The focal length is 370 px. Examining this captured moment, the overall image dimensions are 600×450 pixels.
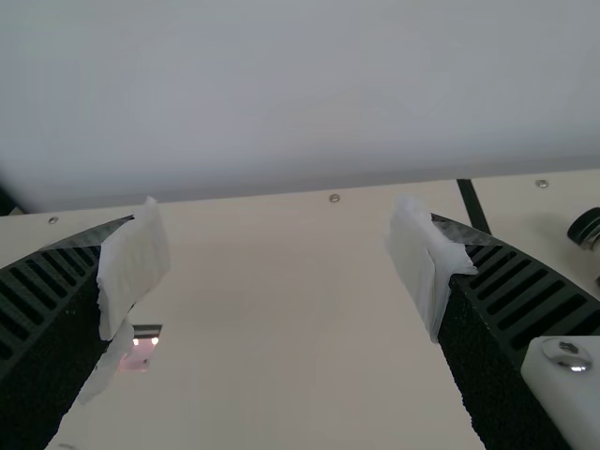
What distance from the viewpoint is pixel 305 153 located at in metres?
0.523

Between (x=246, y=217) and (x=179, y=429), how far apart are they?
26.0 cm

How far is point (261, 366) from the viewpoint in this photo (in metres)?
0.356

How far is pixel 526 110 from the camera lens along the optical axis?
1.500 ft

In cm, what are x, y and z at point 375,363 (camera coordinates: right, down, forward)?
(6.9, 12.8, 33.8)

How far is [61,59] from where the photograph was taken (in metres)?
0.449

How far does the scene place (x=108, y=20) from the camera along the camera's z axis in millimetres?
413

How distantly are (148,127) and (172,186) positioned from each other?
102 millimetres

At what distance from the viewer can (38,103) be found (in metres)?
0.493

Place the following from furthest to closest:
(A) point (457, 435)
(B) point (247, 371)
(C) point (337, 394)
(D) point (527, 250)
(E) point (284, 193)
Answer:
(E) point (284, 193), (D) point (527, 250), (B) point (247, 371), (C) point (337, 394), (A) point (457, 435)

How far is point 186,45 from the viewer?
428 mm

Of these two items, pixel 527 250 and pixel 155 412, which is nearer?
pixel 155 412

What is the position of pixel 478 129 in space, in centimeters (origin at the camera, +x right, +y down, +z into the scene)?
(23.4, -12.4, 48.1)

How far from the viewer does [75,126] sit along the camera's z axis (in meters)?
0.515

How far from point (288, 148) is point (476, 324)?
18.32 inches

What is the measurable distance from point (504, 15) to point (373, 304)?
338mm

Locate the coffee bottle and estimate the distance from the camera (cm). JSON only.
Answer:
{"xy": [586, 228], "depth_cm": 34.2}

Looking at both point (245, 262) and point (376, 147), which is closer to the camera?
point (245, 262)
